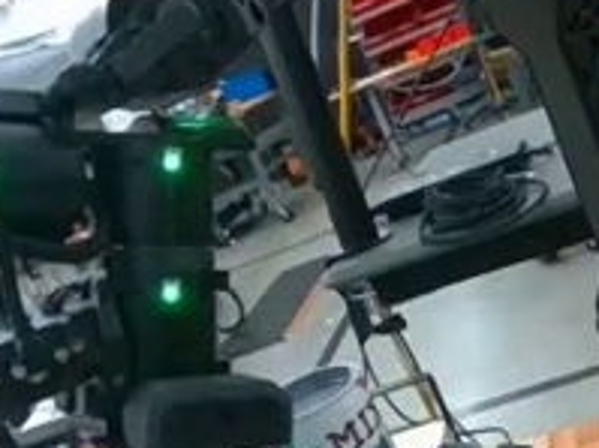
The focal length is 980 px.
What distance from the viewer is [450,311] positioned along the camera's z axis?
3989mm

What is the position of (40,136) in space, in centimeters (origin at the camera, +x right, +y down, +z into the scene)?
(-10.9, -3.6, 43.3)

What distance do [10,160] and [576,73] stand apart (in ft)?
1.06

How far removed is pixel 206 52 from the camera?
0.45 meters

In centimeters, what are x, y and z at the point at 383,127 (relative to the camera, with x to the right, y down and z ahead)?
(39.7, -43.4, 451.6)

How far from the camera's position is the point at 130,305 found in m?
0.43

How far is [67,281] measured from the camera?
1.423 feet

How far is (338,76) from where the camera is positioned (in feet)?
3.82

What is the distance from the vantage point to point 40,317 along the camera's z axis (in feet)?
1.40

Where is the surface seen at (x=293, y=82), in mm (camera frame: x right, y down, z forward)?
(-3, -156, 1115)

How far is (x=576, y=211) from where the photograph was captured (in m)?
1.02

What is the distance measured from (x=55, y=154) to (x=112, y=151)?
26 mm

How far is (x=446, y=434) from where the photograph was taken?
1.974 ft

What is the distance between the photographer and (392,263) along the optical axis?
1105mm
